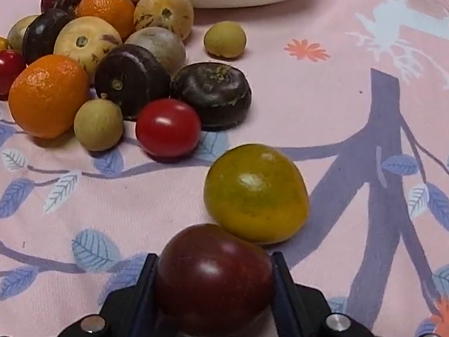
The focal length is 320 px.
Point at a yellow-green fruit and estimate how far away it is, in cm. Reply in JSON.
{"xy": [225, 39], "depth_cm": 19.8}
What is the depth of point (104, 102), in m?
0.148
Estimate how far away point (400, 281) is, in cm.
12.5
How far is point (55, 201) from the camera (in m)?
0.142
